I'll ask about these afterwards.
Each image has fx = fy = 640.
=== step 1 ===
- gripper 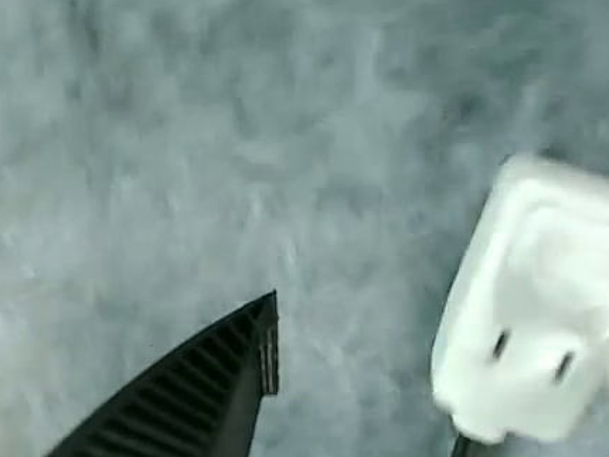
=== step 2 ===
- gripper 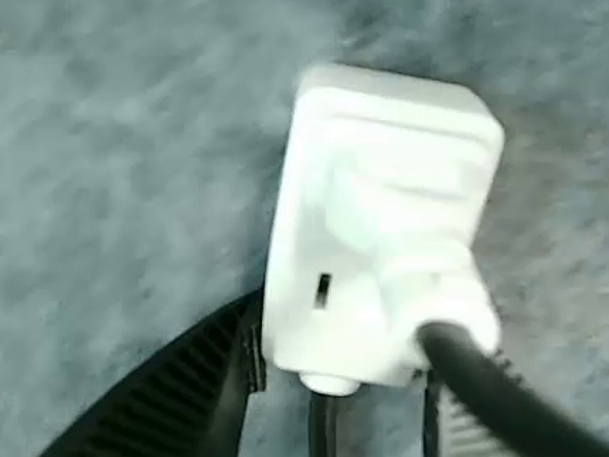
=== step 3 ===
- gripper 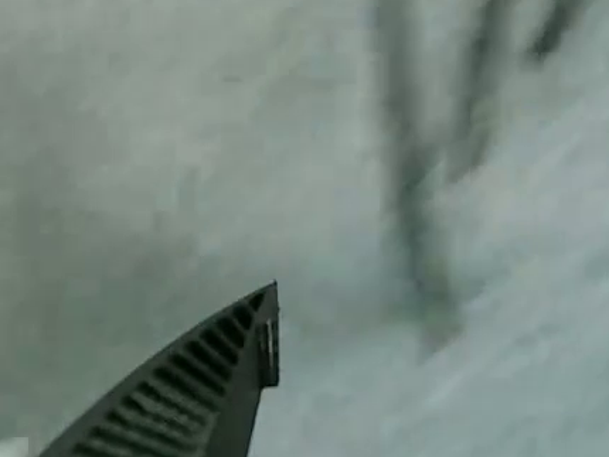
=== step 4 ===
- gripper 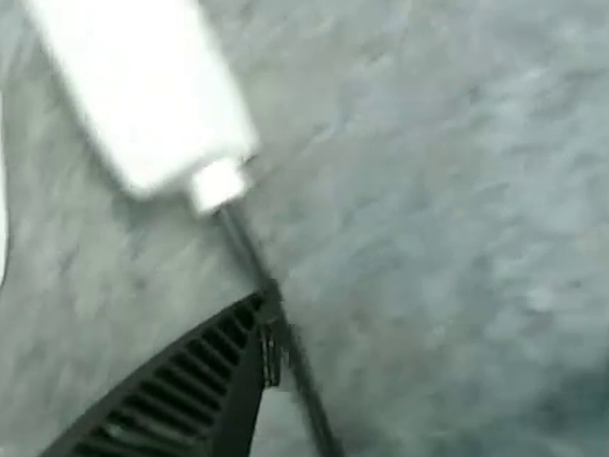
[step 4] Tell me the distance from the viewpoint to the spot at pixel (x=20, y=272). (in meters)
Approximately 0.129 m.
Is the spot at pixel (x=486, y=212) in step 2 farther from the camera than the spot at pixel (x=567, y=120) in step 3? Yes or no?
No.
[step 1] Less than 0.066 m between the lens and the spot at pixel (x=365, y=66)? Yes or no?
No.
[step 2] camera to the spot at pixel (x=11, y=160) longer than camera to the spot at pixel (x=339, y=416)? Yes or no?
No.
